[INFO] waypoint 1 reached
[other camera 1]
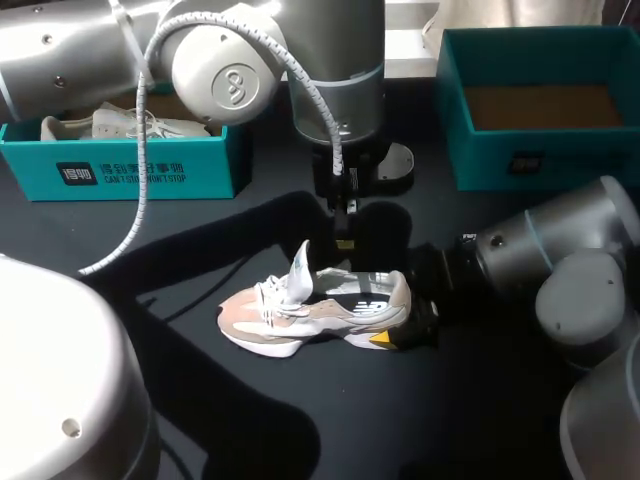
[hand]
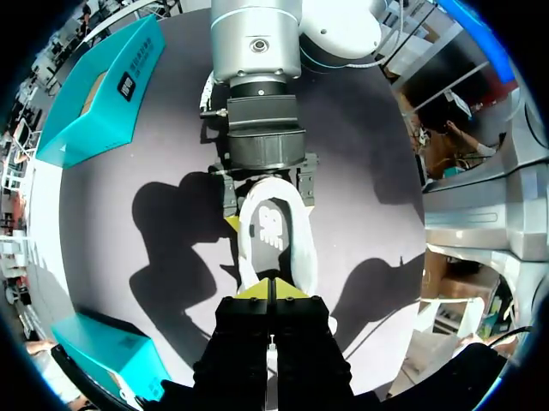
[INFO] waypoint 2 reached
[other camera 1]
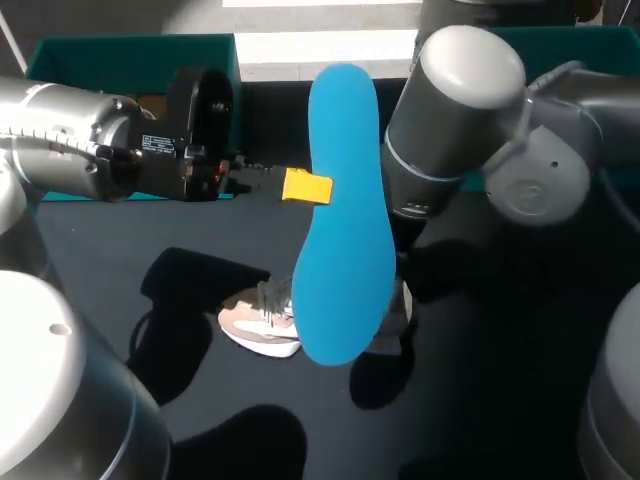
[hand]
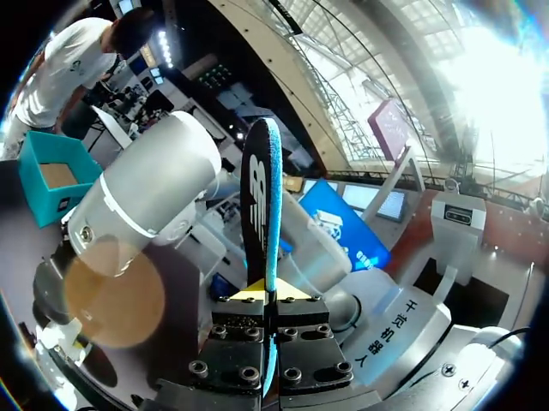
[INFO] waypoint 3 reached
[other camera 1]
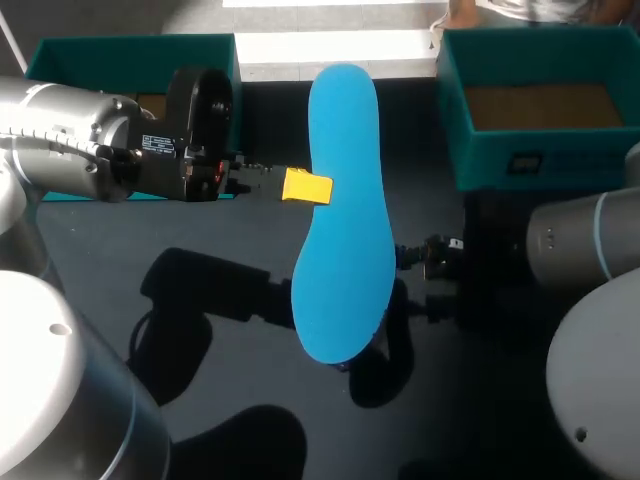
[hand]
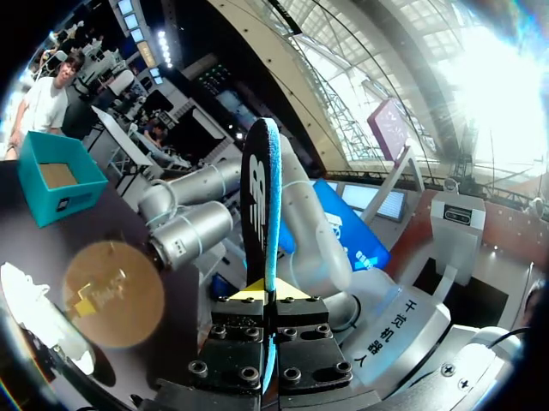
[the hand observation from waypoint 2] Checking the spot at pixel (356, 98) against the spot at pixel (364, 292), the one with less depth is the spot at pixel (364, 292).
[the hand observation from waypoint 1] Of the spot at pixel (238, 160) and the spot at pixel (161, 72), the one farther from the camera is the spot at pixel (161, 72).
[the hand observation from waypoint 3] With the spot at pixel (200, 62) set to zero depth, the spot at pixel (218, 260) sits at -279.9 cm.
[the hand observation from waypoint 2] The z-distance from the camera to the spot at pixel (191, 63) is 455.8 cm.
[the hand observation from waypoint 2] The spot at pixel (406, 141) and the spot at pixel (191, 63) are 710.5 cm apart.
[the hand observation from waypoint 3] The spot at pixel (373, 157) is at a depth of 468.1 cm.
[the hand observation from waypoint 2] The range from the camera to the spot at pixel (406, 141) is 182.4 cm.
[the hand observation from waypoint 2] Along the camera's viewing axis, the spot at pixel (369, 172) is 460.9 cm out.
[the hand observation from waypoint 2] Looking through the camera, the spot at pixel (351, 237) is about 141.6 cm away.
